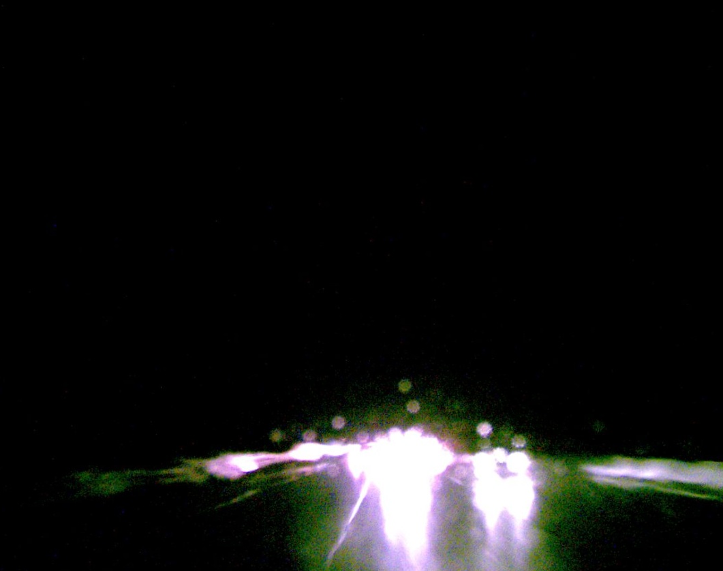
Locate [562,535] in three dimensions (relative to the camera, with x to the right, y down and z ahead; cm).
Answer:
(349, 419, 998)

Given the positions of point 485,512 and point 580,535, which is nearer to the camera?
point 580,535

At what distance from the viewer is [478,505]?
15.0 meters

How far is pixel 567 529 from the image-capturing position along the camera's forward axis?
1069 cm

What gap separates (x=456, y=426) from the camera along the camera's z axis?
3661 millimetres

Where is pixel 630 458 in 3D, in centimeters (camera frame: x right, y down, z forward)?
(924, 574, 2036)

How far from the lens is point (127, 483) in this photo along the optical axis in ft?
60.9

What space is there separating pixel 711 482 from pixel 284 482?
60.1 feet

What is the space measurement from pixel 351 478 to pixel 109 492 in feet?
46.2

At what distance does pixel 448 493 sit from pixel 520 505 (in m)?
4.42

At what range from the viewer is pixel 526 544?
30.4 ft

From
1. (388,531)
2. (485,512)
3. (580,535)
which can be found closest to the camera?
(580,535)

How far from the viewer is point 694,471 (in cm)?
1571

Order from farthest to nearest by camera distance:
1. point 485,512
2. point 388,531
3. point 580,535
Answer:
1. point 485,512
2. point 388,531
3. point 580,535

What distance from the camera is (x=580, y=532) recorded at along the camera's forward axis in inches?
398

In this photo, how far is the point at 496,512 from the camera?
13537mm

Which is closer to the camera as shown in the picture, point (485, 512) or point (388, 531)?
point (388, 531)

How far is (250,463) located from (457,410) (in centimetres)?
3375

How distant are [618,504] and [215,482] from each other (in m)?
19.2

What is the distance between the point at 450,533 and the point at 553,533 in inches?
72.2

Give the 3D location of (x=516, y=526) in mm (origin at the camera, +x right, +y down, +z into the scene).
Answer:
(3029, 4546, 11295)

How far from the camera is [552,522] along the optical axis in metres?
11.6
